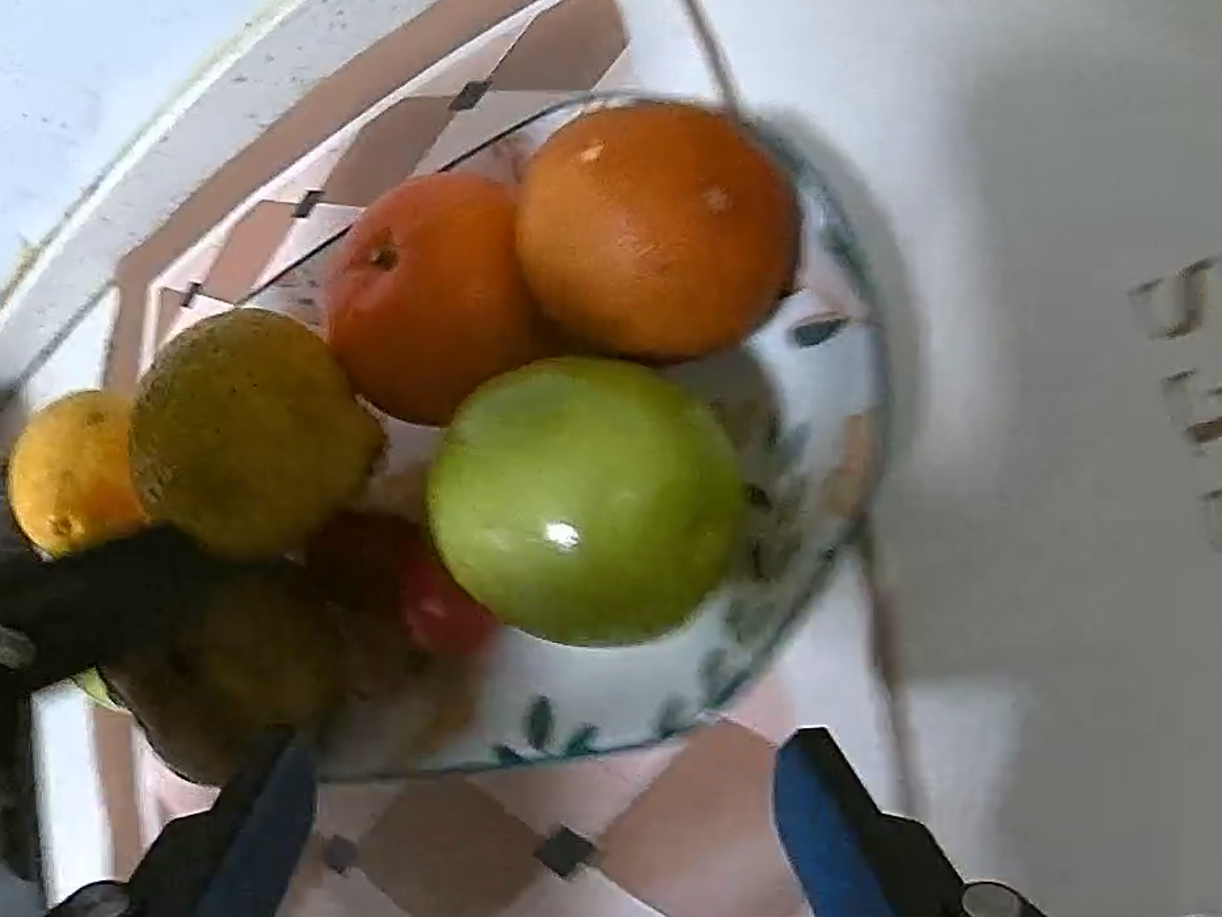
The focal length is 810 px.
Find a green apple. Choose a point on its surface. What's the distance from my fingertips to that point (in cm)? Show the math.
Where the fingertips would meet: at (547, 752), depth: about 12.9 cm
Green apple: at (585, 497), depth: about 13.3 cm
Forward = object depth - fingertip depth = 13.3 - 12.9 = 0.4 cm
Right of the fingertips: about 0.6 cm
Down from the fingertips: about -4.2 cm
Distance = sqrt(forward^2 + right^2 + down^2) = sqrt(0.4^2 + 0.6^2 + (-4.2)^2) = 4.3 cm
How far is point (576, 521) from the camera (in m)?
0.134
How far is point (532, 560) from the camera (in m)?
0.140
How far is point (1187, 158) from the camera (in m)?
0.121
